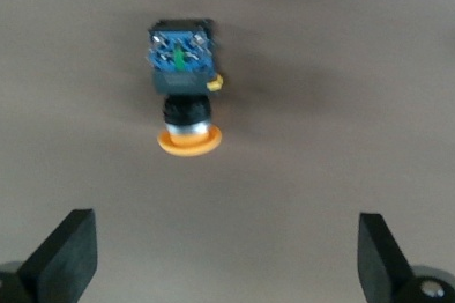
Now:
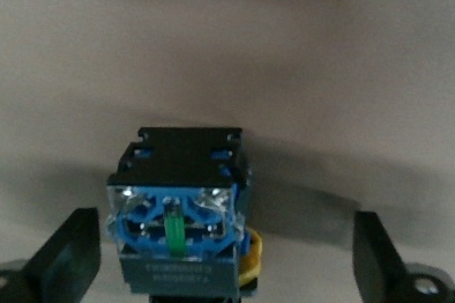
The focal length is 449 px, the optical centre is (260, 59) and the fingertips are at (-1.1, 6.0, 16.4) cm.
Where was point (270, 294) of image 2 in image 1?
[230, 120]
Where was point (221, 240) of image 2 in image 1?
[200, 62]
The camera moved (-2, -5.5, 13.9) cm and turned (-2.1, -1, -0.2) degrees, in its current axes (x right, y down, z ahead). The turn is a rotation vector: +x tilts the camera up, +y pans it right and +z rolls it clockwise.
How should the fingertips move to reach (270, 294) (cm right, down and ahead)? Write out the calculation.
In image 1: (230, 120)
Lens distortion: small
Corrected for the turn = (230, 120) rotated by (2.1, 1, 0.2) degrees = (238, 103)
Shift in y = 103 − 294 = -191 px
Pixels from centre = 103 − 59 = 44 px
Depth = (focal length × move down − pixels from centre × move ahead) ÷ shift = (449 × (-5.5) − 44 × 13.9) ÷ (-191) = (-2469.5 − 611.6) ÷ (-191) = -3081.1 ÷ (-191) = 16.1 cm
Right of the camera = (x − centre x) × depth ÷ focal length = (270 − 260) × 16.1 ÷ 449 = 0.4 cm
Down from the camera = (y − centre y) × depth ÷ focal length = (294 − 59) × 16.1 ÷ 449 = 8.4 cm
From the fingertips = (right, down, depth) − fingertips = (0.4, 8.4, 16.1) − (-1.1, 6.0, 16.4) = (1.5, 2.4, -0.3) cm
Would the fingertips close on that exact spot? no
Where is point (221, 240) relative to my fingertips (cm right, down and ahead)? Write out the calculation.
In image 1: (200, 62)
Lens distortion: small
Corrected for the turn = (200, 62) rotated by (2.1, 1, 0.2) degrees = (208, 45)
Shift in y = 45 − 240 = -195 px
Pixels from centre = 45 − 59 = -14 px
Depth = (focal length × move down − pixels from centre × move ahead) ÷ shift = (449 × (-5.5) − (-14) × 13.9) ÷ (-195) = (-2469.5 − (-194.6)) ÷ (-195) = -2274.9 ÷ (-195) = 11.7 cm
Right of the camera = (x − centre x) × depth ÷ focal length = (221 − 260) × 11.7 ÷ 449 = -1.0 cm
Down from the camera = (y − centre y) × depth ÷ focal length = (240 − 59) × 11.7 ÷ 449 = 4.7 cm
From the fingertips = (right, down, depth) − fingertips = (-1.0, 4.7, 11.7) − (-1.1, 6.0, 16.4) = (0.1, -1.3, -4.7) cm
Would the fingertips close on that exact spot? maybe
